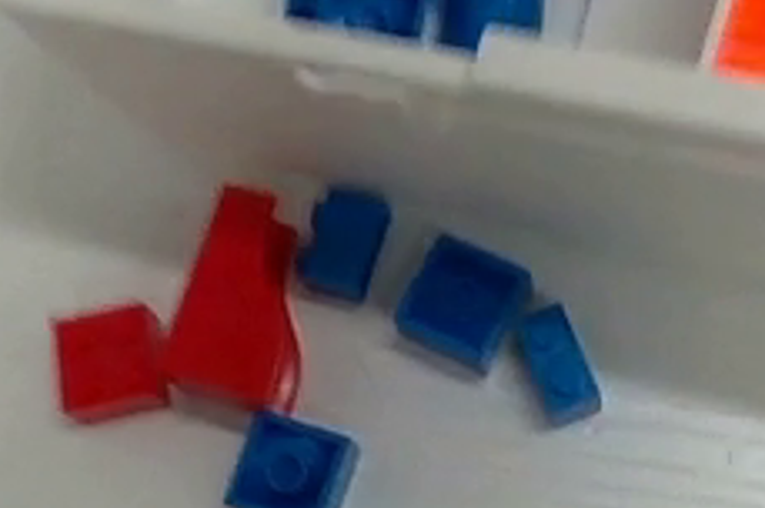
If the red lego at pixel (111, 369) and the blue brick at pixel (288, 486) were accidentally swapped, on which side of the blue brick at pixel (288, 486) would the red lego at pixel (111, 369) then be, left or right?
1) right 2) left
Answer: 1)
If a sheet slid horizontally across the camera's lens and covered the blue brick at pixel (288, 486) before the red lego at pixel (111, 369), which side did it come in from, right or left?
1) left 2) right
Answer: 2)
